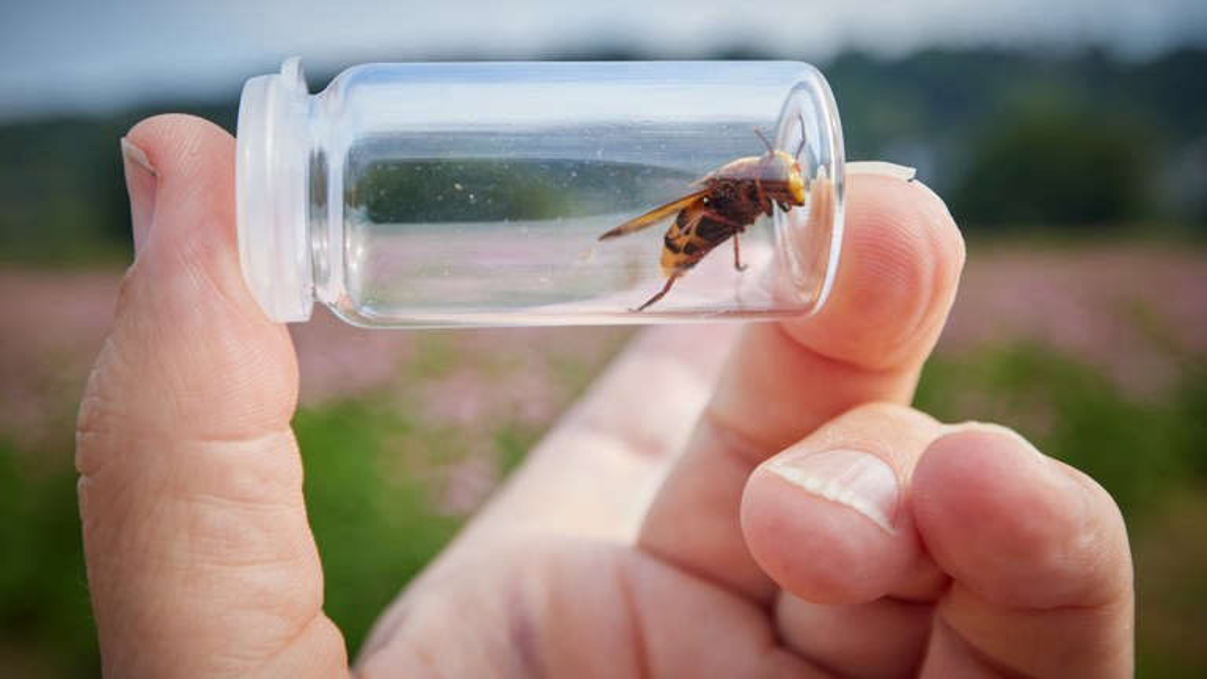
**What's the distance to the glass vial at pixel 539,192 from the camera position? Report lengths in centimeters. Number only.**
13.9

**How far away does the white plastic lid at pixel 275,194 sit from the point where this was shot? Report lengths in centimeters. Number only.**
12.2

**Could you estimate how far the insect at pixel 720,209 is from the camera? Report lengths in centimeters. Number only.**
13.8

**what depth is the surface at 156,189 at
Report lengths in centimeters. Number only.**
12.5

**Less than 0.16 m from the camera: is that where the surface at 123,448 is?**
yes

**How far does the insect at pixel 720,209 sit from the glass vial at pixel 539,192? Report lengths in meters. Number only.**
0.017

